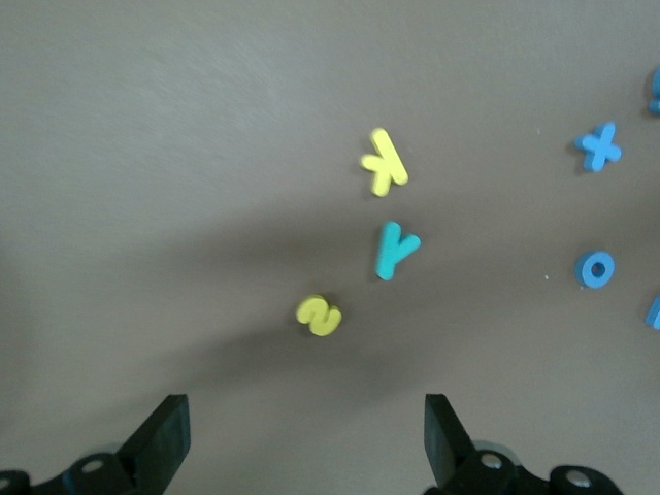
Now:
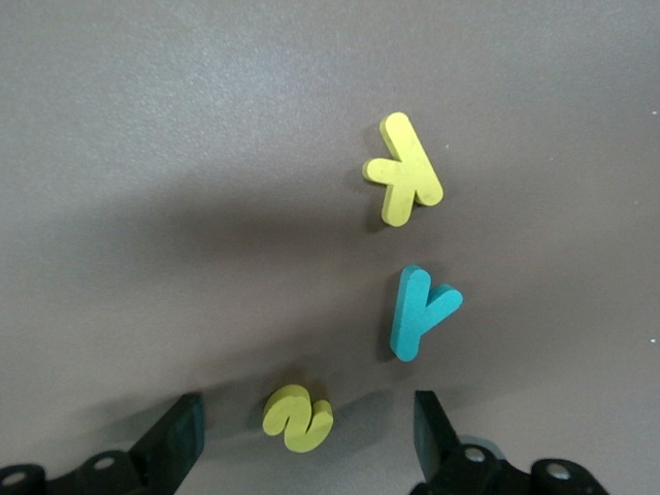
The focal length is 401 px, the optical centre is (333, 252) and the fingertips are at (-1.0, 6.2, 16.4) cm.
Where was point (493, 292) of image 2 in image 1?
[440, 240]
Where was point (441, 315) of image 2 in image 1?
[407, 251]
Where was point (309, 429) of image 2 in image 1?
[327, 321]
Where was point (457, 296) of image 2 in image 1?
[417, 240]
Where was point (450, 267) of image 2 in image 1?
[413, 223]
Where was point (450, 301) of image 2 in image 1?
[413, 243]
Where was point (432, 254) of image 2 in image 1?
[402, 214]
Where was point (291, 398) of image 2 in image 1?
[315, 300]
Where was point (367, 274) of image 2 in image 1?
[363, 225]
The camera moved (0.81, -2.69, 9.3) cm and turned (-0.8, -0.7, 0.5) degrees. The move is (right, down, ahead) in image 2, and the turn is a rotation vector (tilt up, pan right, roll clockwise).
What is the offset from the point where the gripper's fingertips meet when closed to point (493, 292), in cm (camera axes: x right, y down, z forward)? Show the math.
In image 1: (440, 240)
Lens distortion: small
Without the rotation = (440, 240) rotated by (0.8, 0.7, -0.5) degrees = (445, 233)
Parallax in y = 233 − 292 = -59 px
Pixels from centre = 233 − 252 = -19 px
Depth = (focal length × move down − pixels from centre × move ahead) ÷ parallax = (401 × (-2.69) − (-19) × 9.3) ÷ (-59) = (-1078.69 − (-176.7)) ÷ (-59) = -901.99 ÷ (-59) = 15.3 cm
Right of the camera = (x − centre x) × depth ÷ focal length = (493 − 333) × 15.3 ÷ 401 = 6.1 cm
Down from the camera = (y − centre y) × depth ÷ focal length = (292 − 252) × 15.3 ÷ 401 = 1.5 cm
Offset = (right, down, depth) − fingertips = (6.1, 1.5, 15.3) − (-1.0, 6.2, 16.4) = (7.1, -4.7, -1.1) cm
If I closed now, would that point be between the fingertips? no
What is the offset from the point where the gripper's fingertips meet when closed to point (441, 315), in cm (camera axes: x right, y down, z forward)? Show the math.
In image 1: (407, 251)
Lens distortion: small
Without the rotation = (407, 251) rotated by (0.8, 0.7, -0.5) degrees = (412, 245)
Parallax in y = 245 − 315 = -70 px
Pixels from centre = 245 − 252 = -7 px
Depth = (focal length × move down − pixels from centre × move ahead) ÷ parallax = (401 × (-2.69) − (-7) × 9.3) ÷ (-70) = (-1078.69 − (-65.1)) ÷ (-70) = -1013.59 ÷ (-70) = 14.5 cm
Right of the camera = (x − centre x) × depth ÷ focal length = (441 − 333) × 14.5 ÷ 401 = 3.9 cm
Down from the camera = (y − centre y) × depth ÷ focal length = (315 − 252) × 14.5 ÷ 401 = 2.3 cm
Offset = (right, down, depth) − fingertips = (3.9, 2.3, 14.5) − (-1.0, 6.2, 16.4) = (4.9, -3.9, -1.9) cm
If I closed now, would that point be between the fingertips? no
